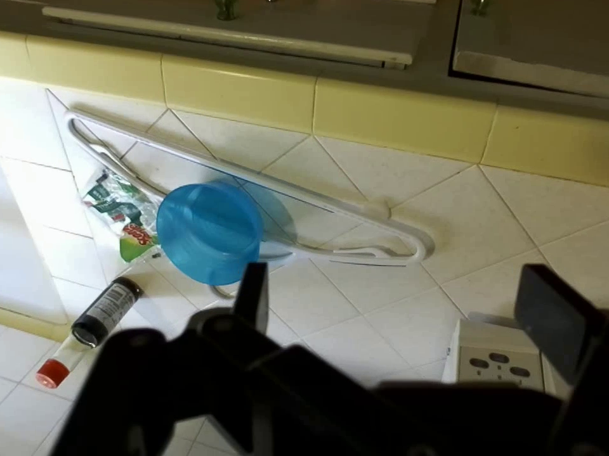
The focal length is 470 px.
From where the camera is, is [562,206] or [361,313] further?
[361,313]

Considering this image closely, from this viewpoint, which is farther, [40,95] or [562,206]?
[40,95]

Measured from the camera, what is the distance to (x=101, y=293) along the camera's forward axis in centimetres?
65.5

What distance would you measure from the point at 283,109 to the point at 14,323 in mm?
728

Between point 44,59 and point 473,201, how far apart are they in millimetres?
458

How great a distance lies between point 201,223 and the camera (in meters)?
0.487

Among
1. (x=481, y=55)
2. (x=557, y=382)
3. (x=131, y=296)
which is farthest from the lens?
(x=131, y=296)

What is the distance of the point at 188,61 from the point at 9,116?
26.3 cm

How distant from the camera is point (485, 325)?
0.486 metres

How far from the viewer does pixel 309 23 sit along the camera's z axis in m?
0.568

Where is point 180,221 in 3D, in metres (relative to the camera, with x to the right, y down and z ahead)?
(-0.131, -0.006, 0.493)

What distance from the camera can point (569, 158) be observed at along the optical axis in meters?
0.386

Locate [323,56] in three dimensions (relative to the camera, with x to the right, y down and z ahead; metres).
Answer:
(0.021, -0.189, 0.512)

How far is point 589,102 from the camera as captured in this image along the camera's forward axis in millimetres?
422

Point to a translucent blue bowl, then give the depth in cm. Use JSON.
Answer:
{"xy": [209, 233], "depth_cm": 49.0}

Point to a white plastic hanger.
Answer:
(290, 190)

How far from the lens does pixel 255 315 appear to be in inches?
4.99

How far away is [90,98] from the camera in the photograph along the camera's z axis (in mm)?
498

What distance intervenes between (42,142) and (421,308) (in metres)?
0.490
